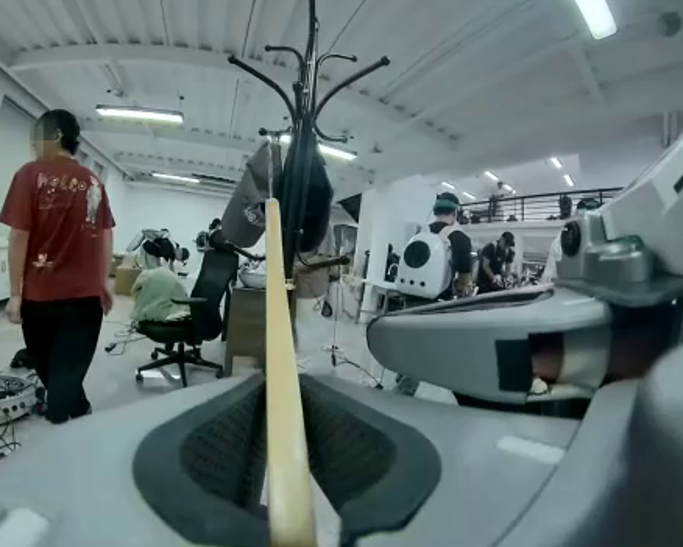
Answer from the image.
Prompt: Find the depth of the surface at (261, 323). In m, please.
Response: I'd estimate 1.789 m.

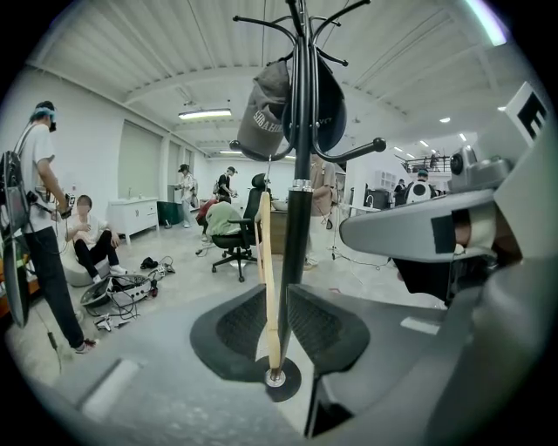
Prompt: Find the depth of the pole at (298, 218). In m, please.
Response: I'd estimate 0.260 m.

